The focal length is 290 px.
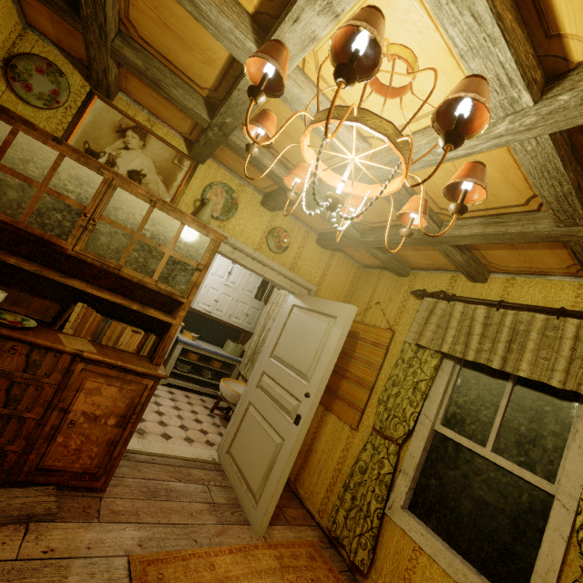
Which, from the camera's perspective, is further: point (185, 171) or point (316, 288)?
point (316, 288)

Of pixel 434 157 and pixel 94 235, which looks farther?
pixel 94 235

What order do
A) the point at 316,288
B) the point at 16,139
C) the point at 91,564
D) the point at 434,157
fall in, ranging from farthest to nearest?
the point at 316,288 > the point at 16,139 > the point at 91,564 > the point at 434,157

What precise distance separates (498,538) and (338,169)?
2.79 metres

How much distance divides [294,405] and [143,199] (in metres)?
2.17

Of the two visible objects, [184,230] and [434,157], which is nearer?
[434,157]

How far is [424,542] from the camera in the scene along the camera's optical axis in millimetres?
2211

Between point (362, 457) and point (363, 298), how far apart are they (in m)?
1.85

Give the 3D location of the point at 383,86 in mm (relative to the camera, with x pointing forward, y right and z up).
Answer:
(1396, 443, 979)

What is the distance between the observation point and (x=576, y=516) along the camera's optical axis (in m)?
1.72

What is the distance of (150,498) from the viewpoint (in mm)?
2340

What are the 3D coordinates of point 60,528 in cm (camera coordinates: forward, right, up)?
(179, -142, -146)

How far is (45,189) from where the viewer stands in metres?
1.91

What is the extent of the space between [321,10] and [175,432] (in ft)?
13.1

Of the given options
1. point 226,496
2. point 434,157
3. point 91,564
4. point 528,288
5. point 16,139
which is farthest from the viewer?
point 226,496

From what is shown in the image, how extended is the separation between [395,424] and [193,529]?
1.85m

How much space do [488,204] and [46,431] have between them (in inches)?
129

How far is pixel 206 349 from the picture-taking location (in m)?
5.08

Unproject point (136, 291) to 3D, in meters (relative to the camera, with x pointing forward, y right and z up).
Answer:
(2.62, -1.40, 0.00)

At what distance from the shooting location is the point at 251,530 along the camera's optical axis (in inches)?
98.0

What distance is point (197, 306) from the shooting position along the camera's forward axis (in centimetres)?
511

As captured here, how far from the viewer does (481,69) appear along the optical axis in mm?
1061

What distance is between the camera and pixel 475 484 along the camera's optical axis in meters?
2.21
